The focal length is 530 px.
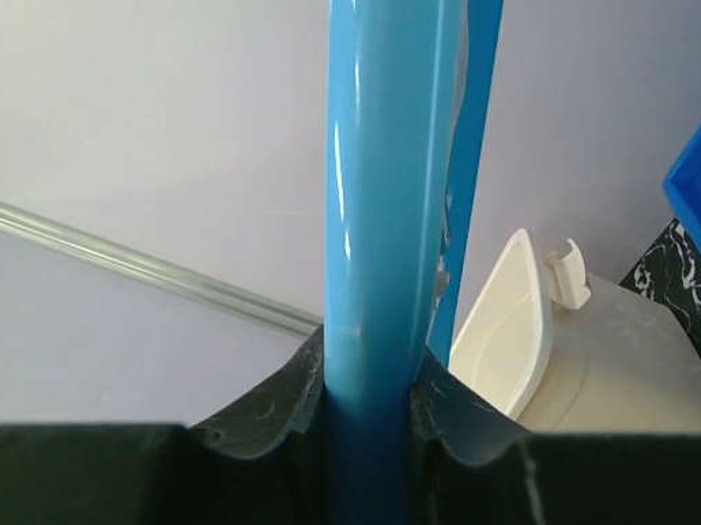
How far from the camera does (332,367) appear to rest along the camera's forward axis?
9.2 cm

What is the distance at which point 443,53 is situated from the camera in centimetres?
7.3

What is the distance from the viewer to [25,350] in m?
0.719

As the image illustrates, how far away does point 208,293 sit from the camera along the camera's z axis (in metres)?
0.837

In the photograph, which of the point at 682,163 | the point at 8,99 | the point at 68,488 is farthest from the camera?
the point at 8,99

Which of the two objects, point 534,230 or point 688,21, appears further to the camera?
point 534,230

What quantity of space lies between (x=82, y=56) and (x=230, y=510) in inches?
28.82

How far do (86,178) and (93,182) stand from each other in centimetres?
1.1

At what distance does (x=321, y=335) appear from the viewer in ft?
0.424

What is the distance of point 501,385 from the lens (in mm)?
674

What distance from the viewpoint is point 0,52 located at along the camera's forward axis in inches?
26.67

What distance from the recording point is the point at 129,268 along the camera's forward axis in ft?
2.749

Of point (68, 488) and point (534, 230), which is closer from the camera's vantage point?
point (68, 488)

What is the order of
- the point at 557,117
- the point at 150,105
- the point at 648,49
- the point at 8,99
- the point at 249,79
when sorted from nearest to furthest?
1. the point at 648,49
2. the point at 557,117
3. the point at 249,79
4. the point at 150,105
5. the point at 8,99

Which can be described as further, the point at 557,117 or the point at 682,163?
the point at 557,117

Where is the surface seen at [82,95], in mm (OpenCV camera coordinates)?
(-341, -213, 688)

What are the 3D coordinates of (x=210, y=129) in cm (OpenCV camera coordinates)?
(-17.5, -16.6, 67.4)

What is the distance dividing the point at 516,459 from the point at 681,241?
0.638 meters

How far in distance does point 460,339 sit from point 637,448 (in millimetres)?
641

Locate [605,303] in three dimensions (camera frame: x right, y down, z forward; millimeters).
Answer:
(238, 39, 484)

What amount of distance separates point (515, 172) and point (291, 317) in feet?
1.338

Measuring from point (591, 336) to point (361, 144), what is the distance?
1.357 feet

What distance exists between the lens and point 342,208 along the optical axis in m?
0.080
